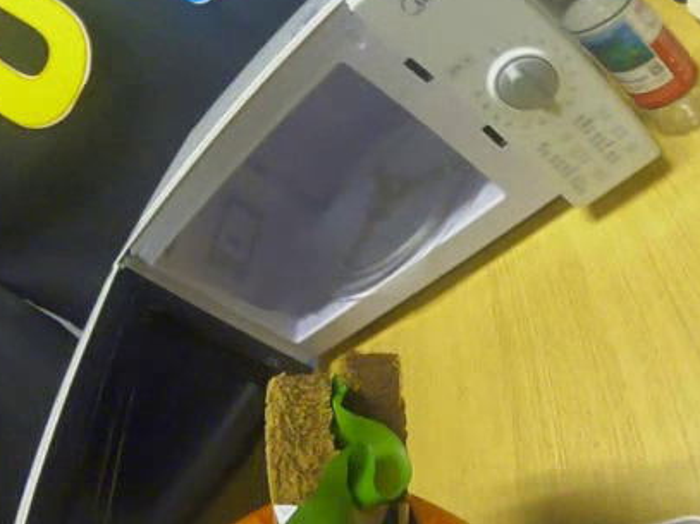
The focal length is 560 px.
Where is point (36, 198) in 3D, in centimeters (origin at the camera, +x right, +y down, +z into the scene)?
(-57.5, -14.0, 92.1)

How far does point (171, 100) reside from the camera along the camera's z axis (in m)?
0.758

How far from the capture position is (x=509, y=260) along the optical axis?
0.460 meters

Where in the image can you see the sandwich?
(334, 469)

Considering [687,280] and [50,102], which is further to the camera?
[50,102]

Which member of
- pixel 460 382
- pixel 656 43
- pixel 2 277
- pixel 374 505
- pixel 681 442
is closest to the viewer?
pixel 374 505

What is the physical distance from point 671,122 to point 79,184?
2.895 ft

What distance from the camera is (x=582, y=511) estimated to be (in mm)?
279

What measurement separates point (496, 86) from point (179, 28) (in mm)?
531

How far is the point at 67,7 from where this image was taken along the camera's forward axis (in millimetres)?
650

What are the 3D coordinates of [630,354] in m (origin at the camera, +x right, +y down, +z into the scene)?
(0.177, 0.066, 0.321)

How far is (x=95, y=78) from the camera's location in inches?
28.98

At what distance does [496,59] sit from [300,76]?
116 mm

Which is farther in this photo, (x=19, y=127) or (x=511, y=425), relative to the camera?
(x=19, y=127)

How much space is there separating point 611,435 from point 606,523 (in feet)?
0.204

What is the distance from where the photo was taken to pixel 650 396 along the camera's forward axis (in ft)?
0.961

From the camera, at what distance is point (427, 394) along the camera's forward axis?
1.484ft

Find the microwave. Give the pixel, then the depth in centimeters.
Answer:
(418, 109), 34.5 centimeters

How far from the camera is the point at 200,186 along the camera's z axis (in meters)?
0.385
